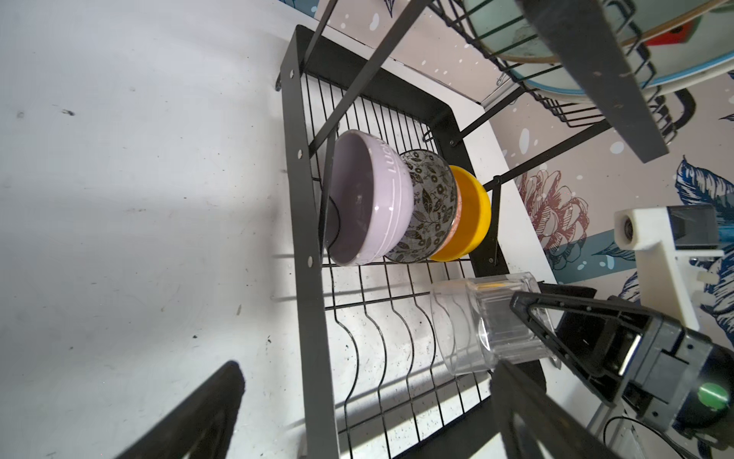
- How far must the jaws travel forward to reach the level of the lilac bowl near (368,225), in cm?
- 11.6 centimeters
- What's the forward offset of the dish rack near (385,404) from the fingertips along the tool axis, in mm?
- 91 millimeters
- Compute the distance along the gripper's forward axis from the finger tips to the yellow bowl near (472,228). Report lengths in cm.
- 18.7 centimeters
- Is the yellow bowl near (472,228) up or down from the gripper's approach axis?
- down
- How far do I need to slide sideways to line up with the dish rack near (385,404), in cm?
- 2.2 centimeters to the right
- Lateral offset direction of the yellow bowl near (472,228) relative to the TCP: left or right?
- right
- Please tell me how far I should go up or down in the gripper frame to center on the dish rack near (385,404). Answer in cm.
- 17.4 centimeters down
